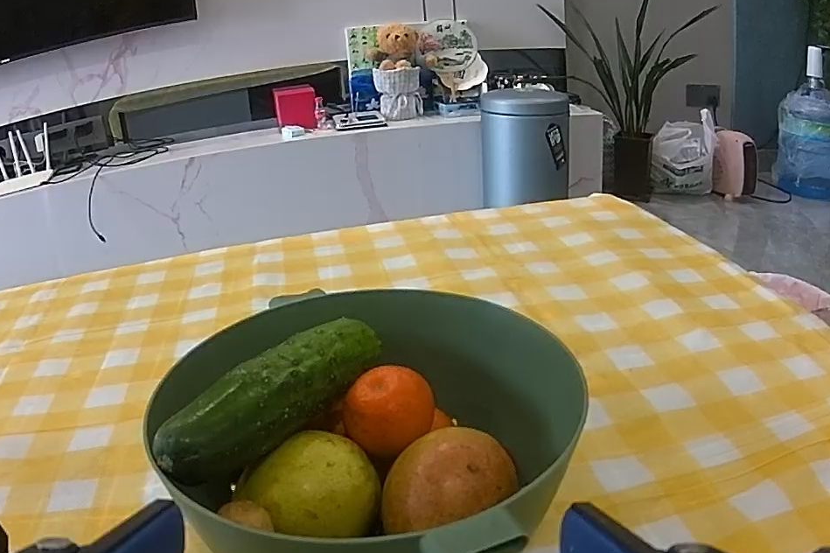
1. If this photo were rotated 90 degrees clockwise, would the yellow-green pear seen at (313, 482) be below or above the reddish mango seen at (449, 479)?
above
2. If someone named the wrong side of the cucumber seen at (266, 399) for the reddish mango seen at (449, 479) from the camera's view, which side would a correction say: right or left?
right
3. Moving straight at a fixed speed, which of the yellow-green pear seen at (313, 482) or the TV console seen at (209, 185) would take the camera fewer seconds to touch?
the yellow-green pear
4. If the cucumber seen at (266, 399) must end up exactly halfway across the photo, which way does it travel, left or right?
right
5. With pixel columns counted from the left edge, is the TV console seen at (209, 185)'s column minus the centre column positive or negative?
negative
